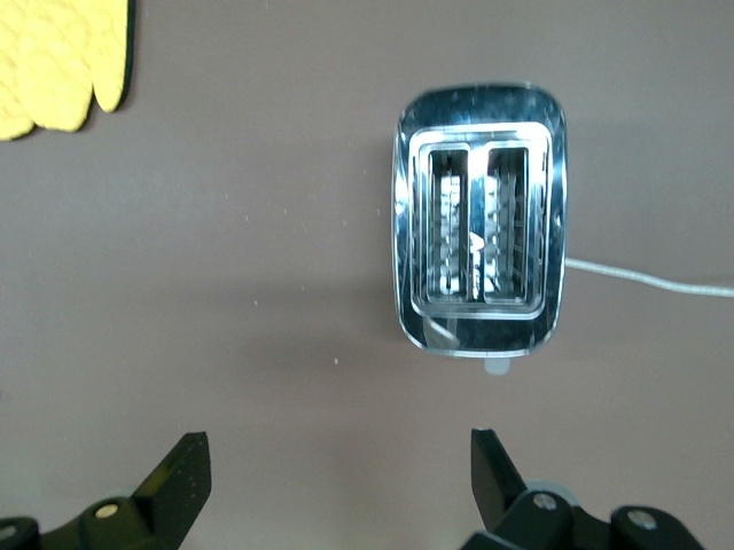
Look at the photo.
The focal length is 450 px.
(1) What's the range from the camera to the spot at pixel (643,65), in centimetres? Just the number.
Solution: 51.8
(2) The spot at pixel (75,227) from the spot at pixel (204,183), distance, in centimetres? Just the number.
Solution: 22.9
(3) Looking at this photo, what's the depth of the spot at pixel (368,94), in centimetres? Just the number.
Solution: 57.4
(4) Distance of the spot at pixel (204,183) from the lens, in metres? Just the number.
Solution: 0.628
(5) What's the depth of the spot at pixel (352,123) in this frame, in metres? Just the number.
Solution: 0.583
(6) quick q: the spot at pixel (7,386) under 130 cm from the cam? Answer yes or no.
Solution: Yes
